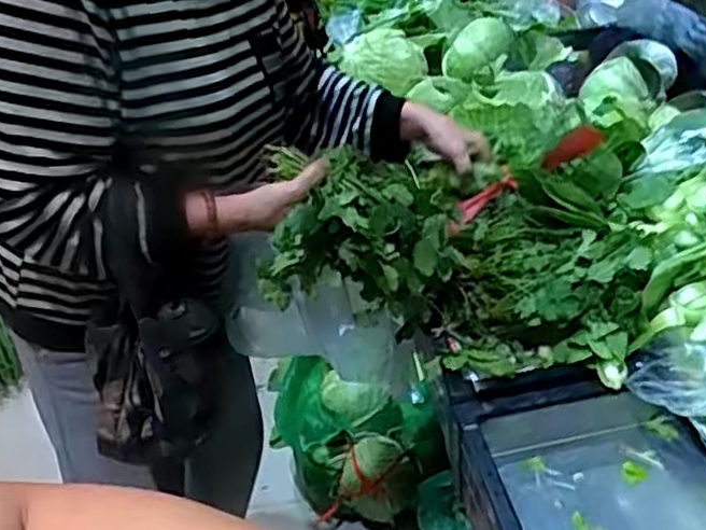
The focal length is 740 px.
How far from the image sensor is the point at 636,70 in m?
1.48

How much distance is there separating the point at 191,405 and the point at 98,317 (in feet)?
0.58

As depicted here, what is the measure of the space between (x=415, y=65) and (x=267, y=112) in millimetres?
931

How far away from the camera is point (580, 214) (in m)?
0.91

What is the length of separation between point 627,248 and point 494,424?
0.29 metres

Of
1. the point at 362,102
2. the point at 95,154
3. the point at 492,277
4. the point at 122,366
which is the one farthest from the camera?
the point at 362,102

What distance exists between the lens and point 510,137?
1135mm

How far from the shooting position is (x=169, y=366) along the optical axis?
2.743 ft

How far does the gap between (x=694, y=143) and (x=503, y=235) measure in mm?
332

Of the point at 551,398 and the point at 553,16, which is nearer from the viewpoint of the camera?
the point at 551,398

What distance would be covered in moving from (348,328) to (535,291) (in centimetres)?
23.8

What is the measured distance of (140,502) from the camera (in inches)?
12.98

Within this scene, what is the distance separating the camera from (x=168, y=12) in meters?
0.78

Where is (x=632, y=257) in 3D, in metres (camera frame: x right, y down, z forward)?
(0.345, -0.009, 0.900)

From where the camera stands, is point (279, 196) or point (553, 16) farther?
point (553, 16)

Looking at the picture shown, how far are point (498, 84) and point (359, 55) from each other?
345 millimetres

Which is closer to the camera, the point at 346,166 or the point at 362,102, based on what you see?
the point at 346,166

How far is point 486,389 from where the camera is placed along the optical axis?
906 mm

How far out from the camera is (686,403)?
76.4 cm

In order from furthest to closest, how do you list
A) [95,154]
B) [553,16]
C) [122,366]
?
[553,16] → [122,366] → [95,154]

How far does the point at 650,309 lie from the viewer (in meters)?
0.87

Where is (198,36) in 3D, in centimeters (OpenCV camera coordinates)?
(-17.0, -25.2, 82.0)

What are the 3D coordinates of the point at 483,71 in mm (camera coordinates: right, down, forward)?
(285, -422, 1602)
